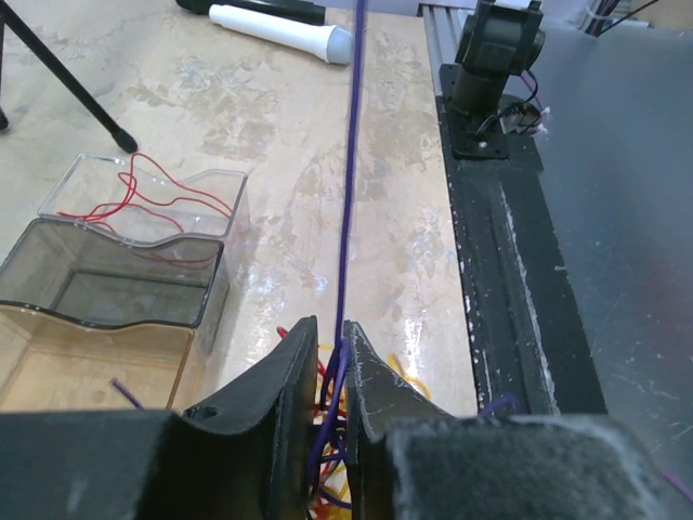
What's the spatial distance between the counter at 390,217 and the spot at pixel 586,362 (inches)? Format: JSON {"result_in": 9.3}
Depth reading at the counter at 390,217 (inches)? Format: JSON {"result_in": 18.3}
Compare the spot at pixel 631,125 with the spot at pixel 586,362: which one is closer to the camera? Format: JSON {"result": "spot at pixel 586,362"}
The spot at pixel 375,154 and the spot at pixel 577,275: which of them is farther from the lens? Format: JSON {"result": "spot at pixel 375,154"}
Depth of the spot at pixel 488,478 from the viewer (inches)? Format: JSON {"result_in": 1.2}
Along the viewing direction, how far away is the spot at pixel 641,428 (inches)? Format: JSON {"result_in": 13.8}
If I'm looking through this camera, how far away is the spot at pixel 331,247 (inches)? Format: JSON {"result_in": 17.1}
